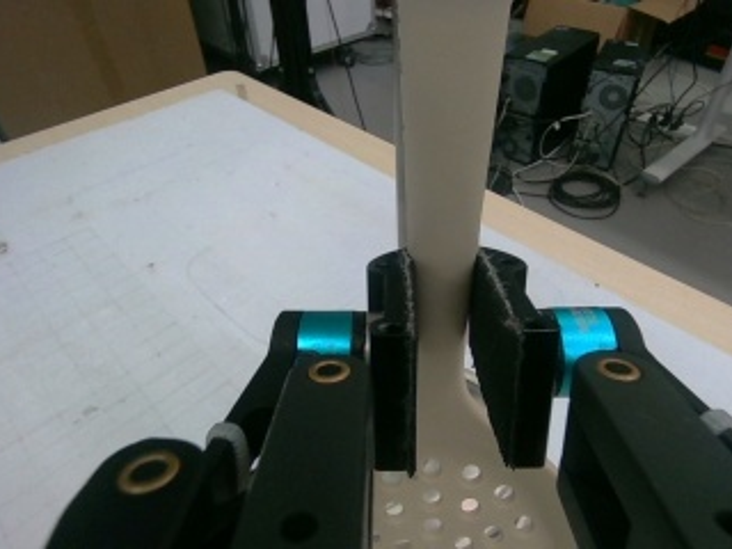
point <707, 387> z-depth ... 12.1 inches
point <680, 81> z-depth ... 81.7 inches
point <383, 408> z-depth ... 3.1 inches
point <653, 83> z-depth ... 80.9 inches
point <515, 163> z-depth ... 67.0 inches
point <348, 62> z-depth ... 96.2 inches
